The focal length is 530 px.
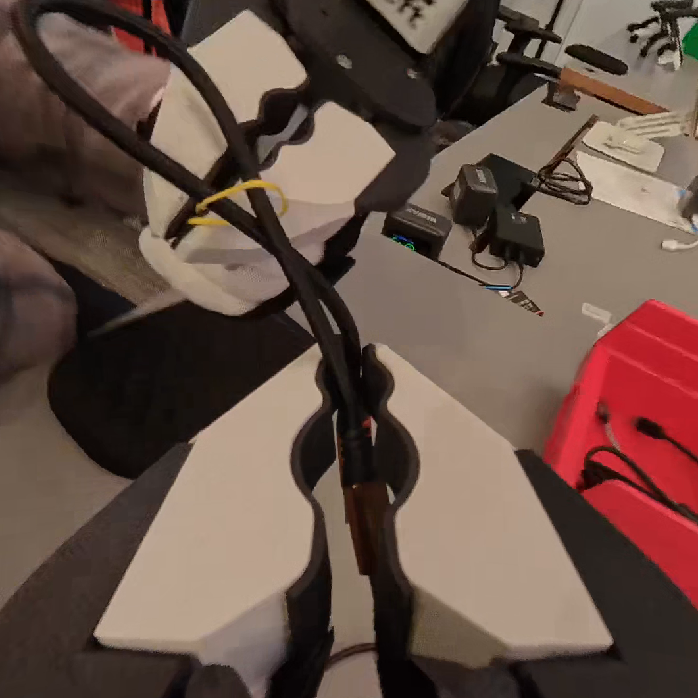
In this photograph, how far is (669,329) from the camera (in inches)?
16.28

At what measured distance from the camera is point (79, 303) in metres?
0.496

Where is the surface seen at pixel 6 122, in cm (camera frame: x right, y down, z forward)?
(-22.7, -14.6, 37.0)

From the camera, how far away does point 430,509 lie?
0.261ft

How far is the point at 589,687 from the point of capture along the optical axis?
0.182 feet

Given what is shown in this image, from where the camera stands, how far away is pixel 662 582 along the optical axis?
68 millimetres

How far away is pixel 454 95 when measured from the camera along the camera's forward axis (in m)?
2.081

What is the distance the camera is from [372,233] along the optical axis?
597 mm

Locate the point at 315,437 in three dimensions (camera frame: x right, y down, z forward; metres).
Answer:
(-0.006, 0.018, 0.099)

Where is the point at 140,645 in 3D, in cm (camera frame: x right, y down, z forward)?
(-2.5, 3.6, 6.0)

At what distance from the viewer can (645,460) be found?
1.389 feet

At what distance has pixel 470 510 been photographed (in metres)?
0.080
